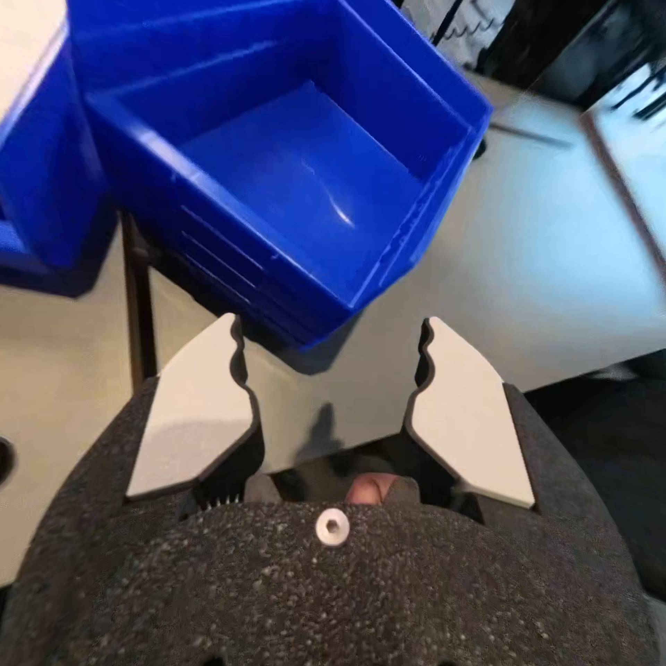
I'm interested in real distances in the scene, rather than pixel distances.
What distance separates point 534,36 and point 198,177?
1887mm

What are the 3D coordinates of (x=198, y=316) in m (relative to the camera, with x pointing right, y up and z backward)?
(-0.146, 0.018, -0.304)

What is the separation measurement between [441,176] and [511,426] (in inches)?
10.65

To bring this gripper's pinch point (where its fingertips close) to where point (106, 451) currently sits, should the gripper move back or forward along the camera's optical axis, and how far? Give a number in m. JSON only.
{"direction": "back", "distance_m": 0.079}

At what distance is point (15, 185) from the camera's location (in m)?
0.13

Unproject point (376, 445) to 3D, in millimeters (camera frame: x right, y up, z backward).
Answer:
(53, -137, -338)

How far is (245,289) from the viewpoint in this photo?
0.761ft

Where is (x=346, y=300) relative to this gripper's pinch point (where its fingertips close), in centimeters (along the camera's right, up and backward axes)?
(1.0, 1.3, -4.5)

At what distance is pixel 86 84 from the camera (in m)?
0.16

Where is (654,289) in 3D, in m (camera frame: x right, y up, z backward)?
(0.834, 0.113, -0.725)

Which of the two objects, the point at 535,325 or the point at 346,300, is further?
the point at 535,325

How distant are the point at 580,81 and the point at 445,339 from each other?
2287mm

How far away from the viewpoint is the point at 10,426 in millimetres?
169

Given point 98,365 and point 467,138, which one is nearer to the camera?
point 98,365

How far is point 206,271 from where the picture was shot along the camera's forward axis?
239 millimetres

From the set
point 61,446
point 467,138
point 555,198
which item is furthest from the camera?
point 555,198

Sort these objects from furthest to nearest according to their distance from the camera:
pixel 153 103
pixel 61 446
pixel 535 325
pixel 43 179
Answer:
1. pixel 535 325
2. pixel 153 103
3. pixel 61 446
4. pixel 43 179

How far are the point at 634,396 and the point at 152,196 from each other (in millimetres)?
820

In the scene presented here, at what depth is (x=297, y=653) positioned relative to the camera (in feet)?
0.12

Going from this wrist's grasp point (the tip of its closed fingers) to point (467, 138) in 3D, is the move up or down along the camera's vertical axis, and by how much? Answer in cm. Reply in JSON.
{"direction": "up", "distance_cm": 19.7}

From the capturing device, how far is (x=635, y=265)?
727 millimetres

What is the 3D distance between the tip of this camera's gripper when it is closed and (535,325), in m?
0.52

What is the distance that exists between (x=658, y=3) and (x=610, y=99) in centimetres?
135.8

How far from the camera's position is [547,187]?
676 mm

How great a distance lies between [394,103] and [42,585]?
43.9 cm

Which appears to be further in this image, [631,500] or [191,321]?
[631,500]

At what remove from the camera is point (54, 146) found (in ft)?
0.50
